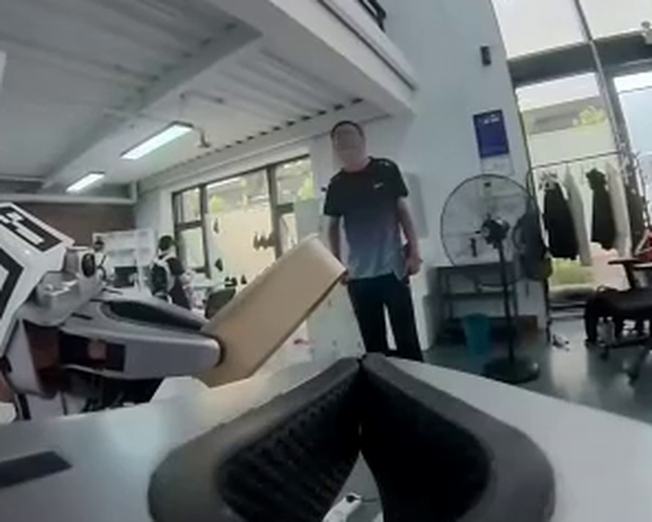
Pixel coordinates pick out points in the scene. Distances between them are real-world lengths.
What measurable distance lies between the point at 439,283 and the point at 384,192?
1634 mm

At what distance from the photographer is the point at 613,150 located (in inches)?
93.28

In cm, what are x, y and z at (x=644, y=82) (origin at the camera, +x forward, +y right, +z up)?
(207.6, 309.6, 159.8)

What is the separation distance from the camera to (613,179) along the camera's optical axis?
2171 millimetres

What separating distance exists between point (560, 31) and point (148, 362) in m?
4.09

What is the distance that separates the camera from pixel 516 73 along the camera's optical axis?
106.67 inches

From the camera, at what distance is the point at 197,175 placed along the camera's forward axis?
4929 mm

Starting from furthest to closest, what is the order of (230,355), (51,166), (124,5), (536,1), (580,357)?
(51,166)
(536,1)
(580,357)
(124,5)
(230,355)

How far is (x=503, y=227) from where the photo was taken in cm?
209.3

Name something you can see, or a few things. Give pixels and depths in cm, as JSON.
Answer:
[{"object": "container", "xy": [278, 300], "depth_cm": 24.9}]

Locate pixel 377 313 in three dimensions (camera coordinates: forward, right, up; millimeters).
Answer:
(2033, 310, -326)

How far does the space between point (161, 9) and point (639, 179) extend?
4.12 metres

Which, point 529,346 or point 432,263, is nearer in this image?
point 529,346

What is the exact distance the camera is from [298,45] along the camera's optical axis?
1784 mm

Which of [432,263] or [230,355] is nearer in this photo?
[230,355]

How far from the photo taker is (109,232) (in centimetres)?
515.6

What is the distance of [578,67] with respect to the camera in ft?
7.80

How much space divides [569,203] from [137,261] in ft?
20.31
